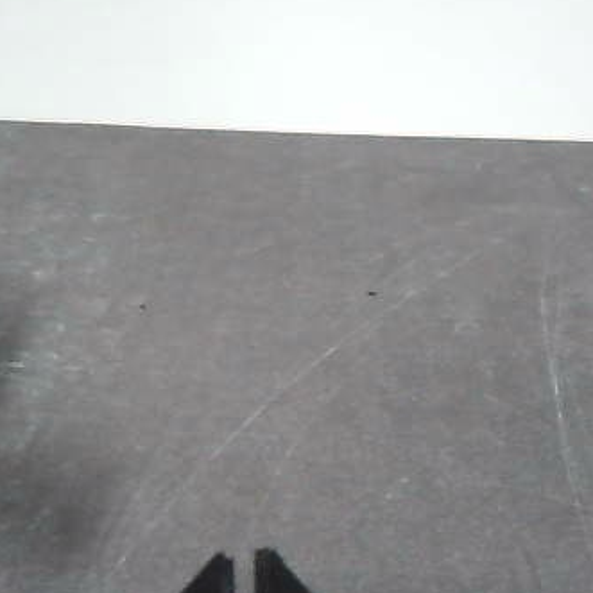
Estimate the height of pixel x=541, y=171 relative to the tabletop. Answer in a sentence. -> Measured up from the tabletop, pixel x=541, y=171 is at 0.0 cm.
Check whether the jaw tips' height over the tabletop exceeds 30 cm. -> no
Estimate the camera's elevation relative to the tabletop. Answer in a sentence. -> The camera is 20.8 cm above the tabletop.
